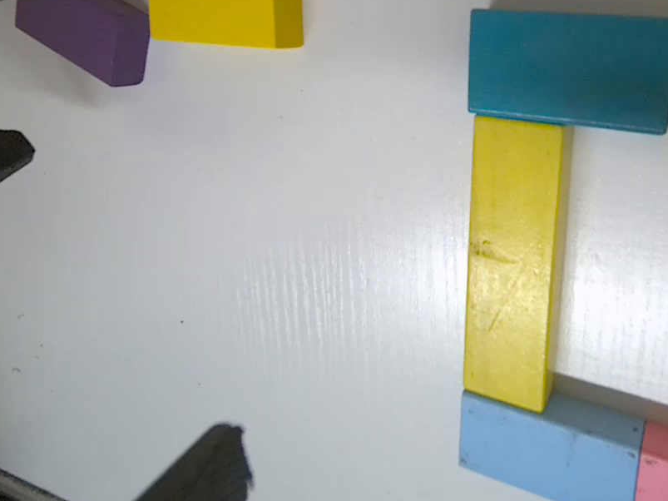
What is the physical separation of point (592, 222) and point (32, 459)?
34.7 centimetres

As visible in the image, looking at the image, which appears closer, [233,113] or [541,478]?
[541,478]

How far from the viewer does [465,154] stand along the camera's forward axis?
0.181m

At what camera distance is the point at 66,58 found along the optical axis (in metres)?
0.254

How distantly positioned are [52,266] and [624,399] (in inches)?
10.77

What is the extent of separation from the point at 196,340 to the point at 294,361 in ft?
0.174

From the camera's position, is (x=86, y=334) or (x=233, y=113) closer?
(x=233, y=113)

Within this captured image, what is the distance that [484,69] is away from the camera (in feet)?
0.507

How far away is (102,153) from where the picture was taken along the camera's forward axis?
0.278 m

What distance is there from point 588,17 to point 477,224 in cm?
6.9

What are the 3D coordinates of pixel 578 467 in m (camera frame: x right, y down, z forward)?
(0.079, 0.065, 0.178)

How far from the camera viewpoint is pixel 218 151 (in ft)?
0.791

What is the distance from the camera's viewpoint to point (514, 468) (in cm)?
19.2

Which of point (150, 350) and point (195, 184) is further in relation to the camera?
point (150, 350)

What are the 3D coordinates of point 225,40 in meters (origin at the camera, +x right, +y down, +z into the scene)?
(-0.037, -0.070, 0.206)

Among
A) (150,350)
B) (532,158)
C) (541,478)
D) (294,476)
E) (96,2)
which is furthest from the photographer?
(150,350)

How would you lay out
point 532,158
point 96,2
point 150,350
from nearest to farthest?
point 532,158
point 96,2
point 150,350

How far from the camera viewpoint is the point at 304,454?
0.265 meters

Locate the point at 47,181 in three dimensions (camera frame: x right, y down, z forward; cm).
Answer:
(-13.0, -3.4, 30.6)

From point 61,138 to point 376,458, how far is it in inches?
7.69

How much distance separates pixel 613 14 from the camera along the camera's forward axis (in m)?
0.141

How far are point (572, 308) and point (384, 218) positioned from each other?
0.237 feet

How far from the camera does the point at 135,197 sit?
27.6 cm
